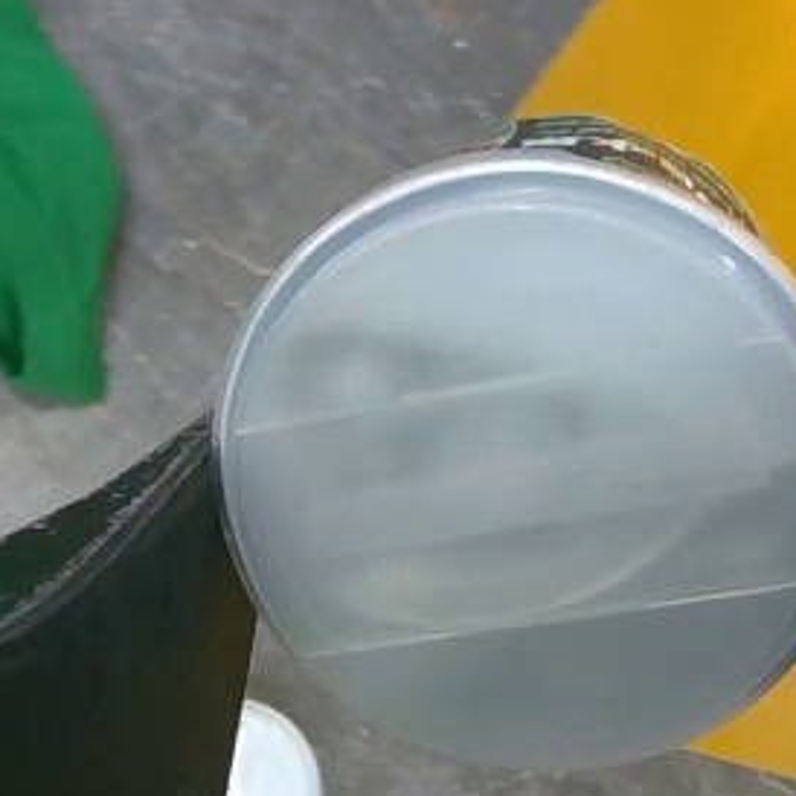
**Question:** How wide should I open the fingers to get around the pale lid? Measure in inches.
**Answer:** 2.7

